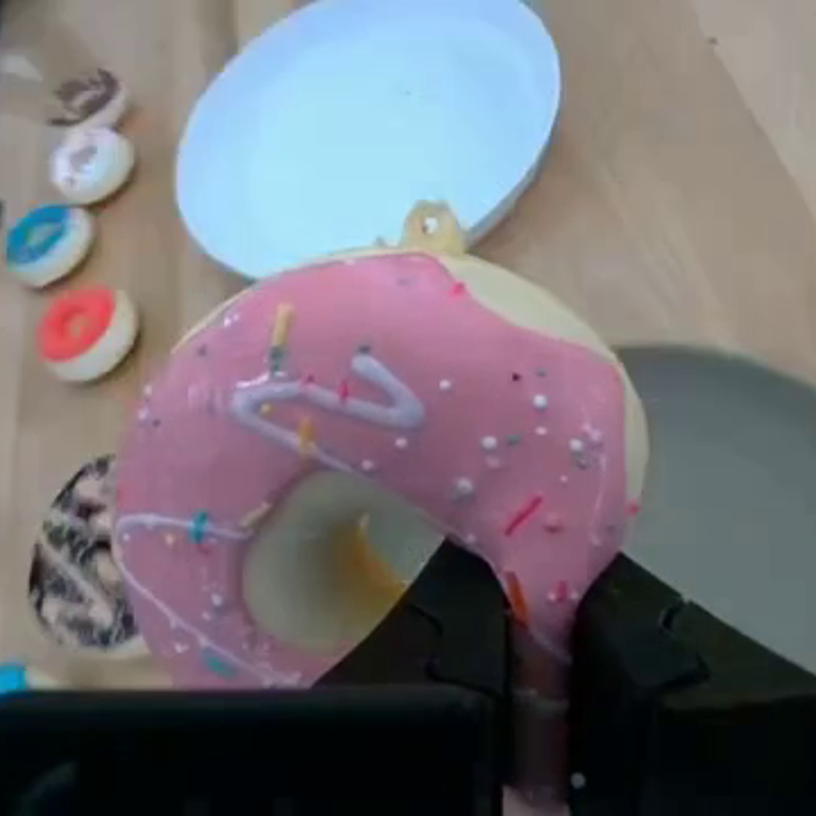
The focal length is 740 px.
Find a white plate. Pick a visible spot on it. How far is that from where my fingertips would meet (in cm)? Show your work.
Where the fingertips would meet: pixel (516, 537), depth ≈ 10.9 cm
White plate: pixel (379, 109), depth ≈ 36.4 cm
Ahead = object depth - fingertip depth = 36.4 - 10.9 = 25.5 cm
Right of the fingertips ≈ -4.3 cm
Down from the fingertips ≈ -16.9 cm
Distance = √(ahead² + right² + down²) = √(25.5² + (-4.3)² + (-16.9)²) = 30.9 cm
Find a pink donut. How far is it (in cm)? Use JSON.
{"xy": [354, 372], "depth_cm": 8.6}
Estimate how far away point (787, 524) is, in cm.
23.7
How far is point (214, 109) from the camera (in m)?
0.377
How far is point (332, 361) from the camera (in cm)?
8.7
